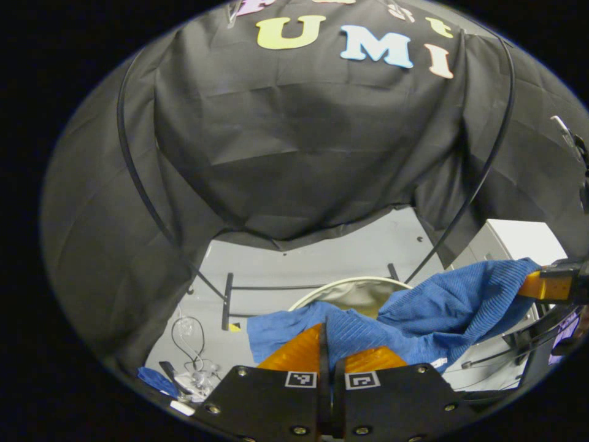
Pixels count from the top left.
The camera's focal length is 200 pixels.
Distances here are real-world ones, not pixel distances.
Pixel 370,105 and pixel 206,317: distance?
Approx. 1479 millimetres.
Say the depth of pixel 363,156.
Approx. 879 millimetres.
How much distance lies between pixel 295,225 and pixel 305,139, point to point?
Approx. 548 millimetres.
Check whether the distance from the camera to pixel 370,105 exceeds 400 millimetres. True or false?
True.
Quick one: depth of pixel 305,139?
Approx. 819 millimetres.
What's the as-the-crow-flies distance from pixel 363,156 to pixel 329,277?
Approx. 730 millimetres.
From the camera's point of view, which is nearer: pixel 329,277 or pixel 295,225?
Pixel 329,277.
In terms of distance from the camera, by what margin does pixel 206,317 exceed pixel 429,108?
Approx. 238 millimetres.
